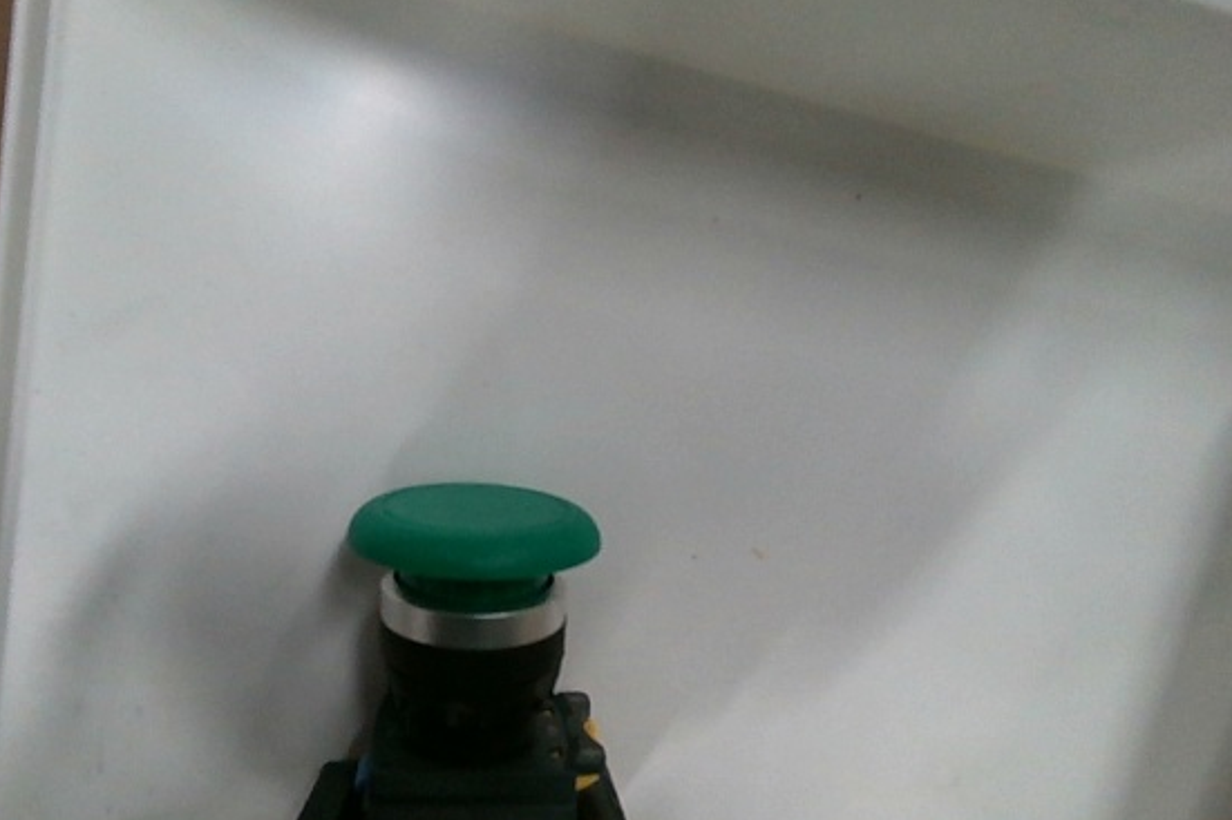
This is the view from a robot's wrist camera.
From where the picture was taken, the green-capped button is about 12.4cm away.
